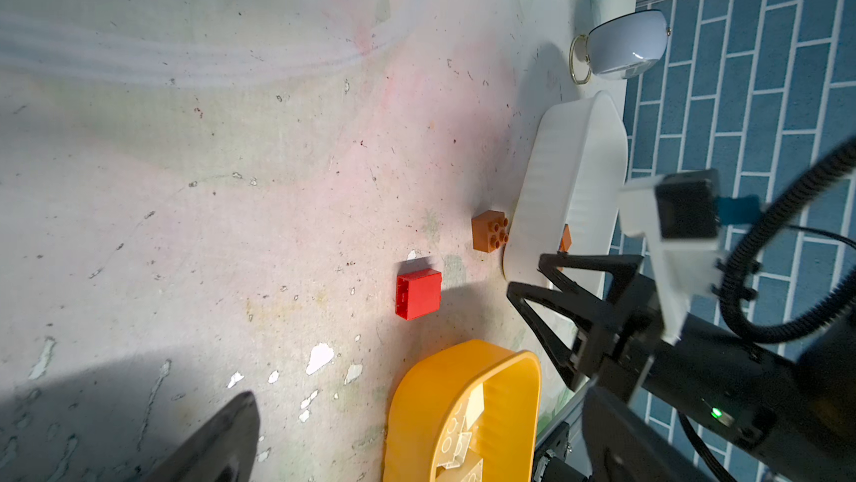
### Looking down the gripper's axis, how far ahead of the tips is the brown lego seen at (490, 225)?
8.9 inches.

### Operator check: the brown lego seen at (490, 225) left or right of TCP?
Right.

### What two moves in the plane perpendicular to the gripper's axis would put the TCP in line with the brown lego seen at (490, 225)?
Right: 2.8 inches, then down: 2.9 inches.

